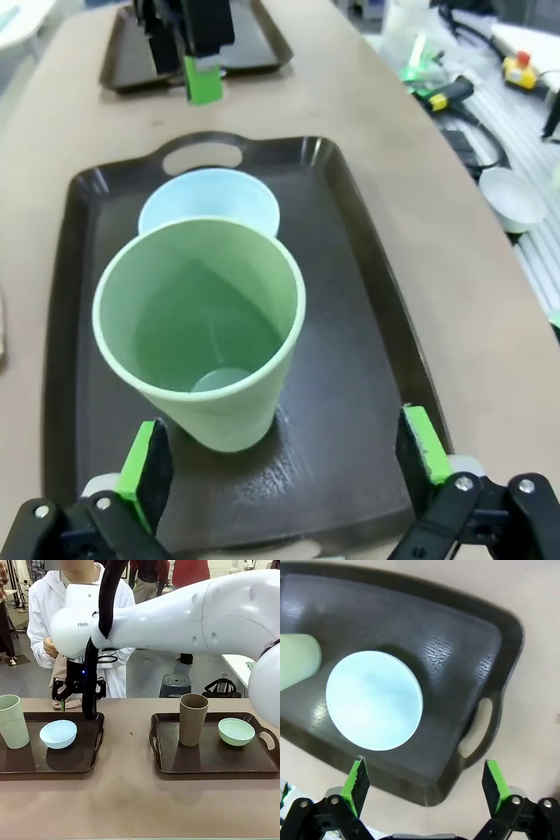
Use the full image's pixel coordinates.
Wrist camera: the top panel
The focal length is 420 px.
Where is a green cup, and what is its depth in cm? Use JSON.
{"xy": [198, 340], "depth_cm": 26.6}
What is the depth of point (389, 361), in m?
0.320
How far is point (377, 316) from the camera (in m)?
0.339
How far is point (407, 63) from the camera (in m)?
0.837
